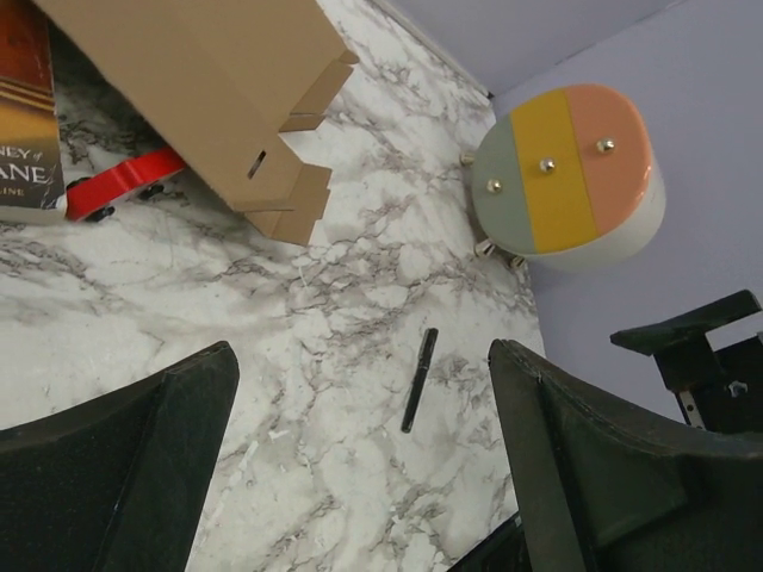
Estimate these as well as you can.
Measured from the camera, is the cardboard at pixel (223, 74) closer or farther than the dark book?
farther
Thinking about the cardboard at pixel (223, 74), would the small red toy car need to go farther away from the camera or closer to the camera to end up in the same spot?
farther
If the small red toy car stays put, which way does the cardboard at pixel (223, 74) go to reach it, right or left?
left
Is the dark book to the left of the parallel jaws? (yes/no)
Yes
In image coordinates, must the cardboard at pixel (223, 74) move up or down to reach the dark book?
down
